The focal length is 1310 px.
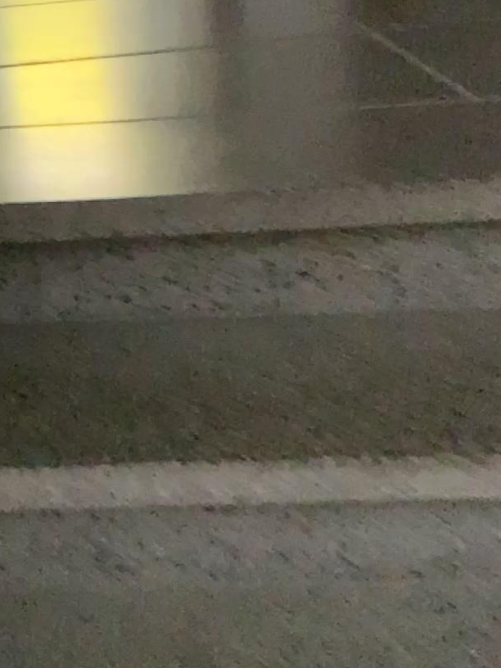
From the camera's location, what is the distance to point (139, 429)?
132 cm

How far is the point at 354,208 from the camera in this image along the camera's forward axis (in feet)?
4.78

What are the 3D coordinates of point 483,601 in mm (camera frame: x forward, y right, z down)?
(1294, 219, 252)

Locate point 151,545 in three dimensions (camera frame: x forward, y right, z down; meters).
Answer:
(1.33, -0.10, 0.21)

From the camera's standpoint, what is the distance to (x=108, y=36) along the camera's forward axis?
2.37 meters

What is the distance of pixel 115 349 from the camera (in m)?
1.47

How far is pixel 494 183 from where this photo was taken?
1.47m

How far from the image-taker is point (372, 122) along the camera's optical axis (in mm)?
1692

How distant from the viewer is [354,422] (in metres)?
1.31

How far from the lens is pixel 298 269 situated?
1.53m

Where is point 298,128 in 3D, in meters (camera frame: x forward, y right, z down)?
(1.69, 0.06, -0.27)

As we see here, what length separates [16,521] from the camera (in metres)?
1.34
